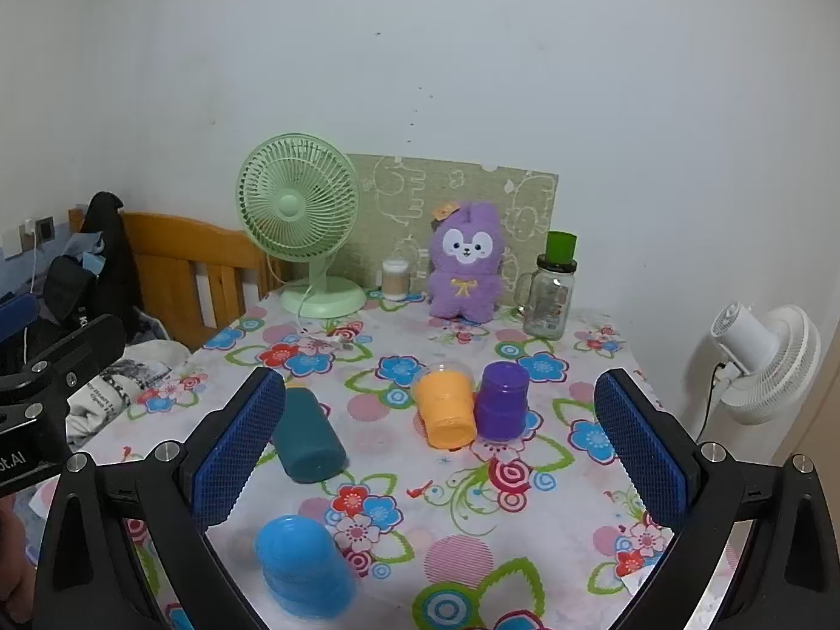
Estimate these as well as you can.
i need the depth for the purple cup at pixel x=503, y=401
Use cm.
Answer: 37.7 centimeters
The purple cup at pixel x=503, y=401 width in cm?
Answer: 5.9 centimeters
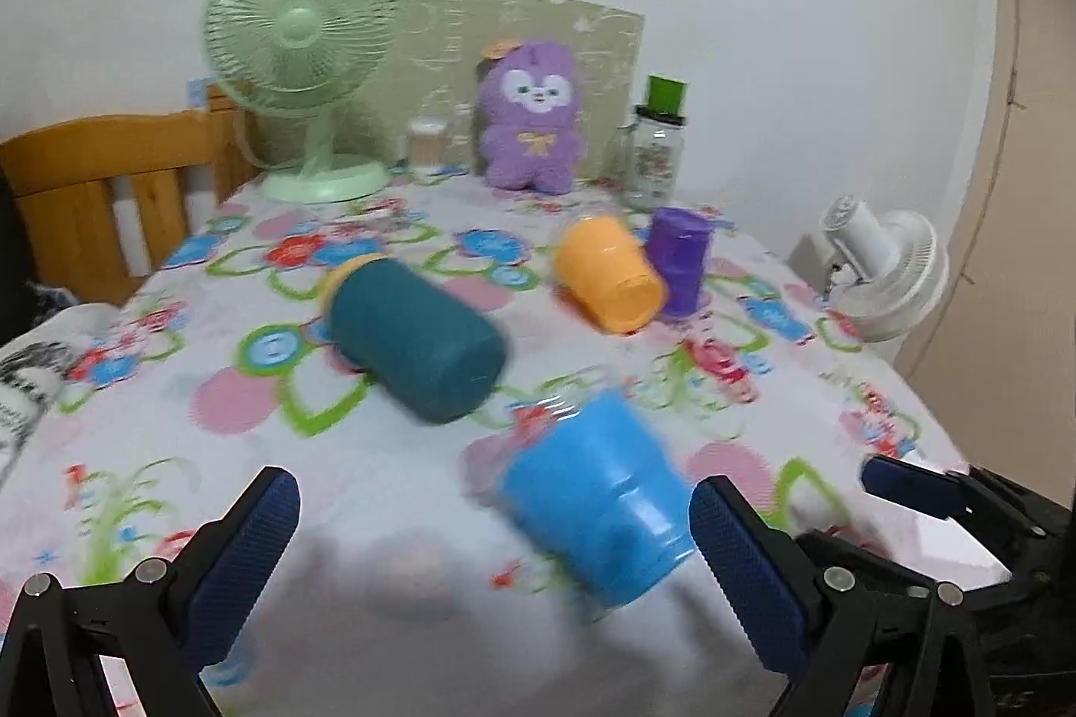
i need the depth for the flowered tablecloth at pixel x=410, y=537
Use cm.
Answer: 19.2 centimeters
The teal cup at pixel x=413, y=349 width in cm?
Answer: 6.3 centimeters
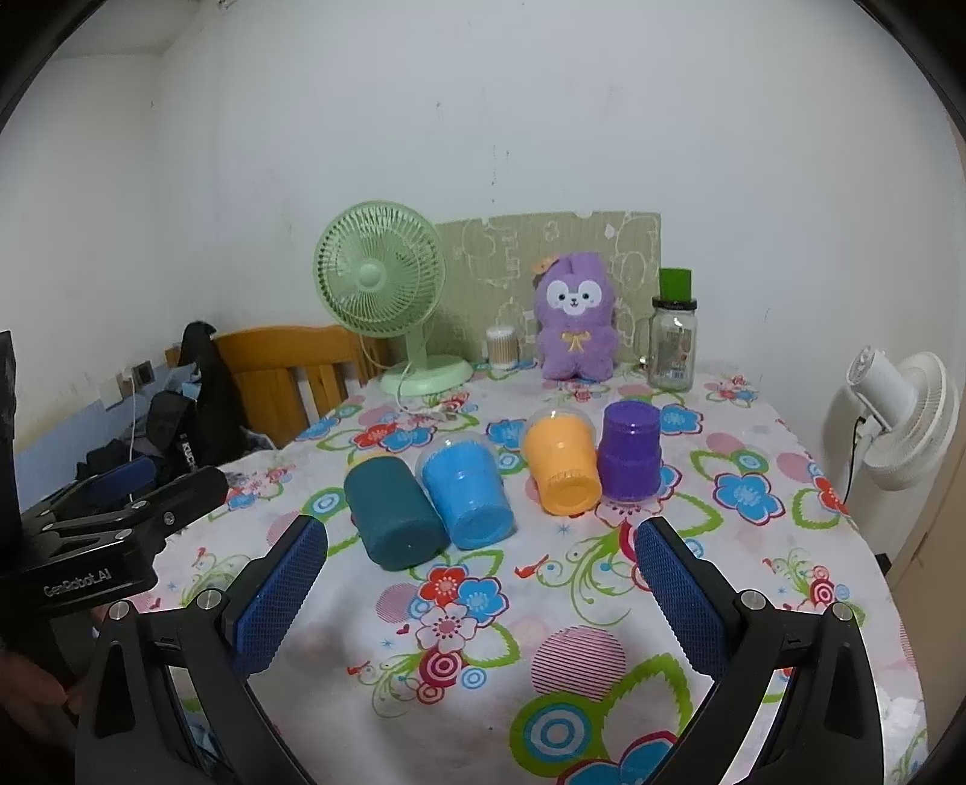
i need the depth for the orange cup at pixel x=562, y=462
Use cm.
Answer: 30.2 centimeters
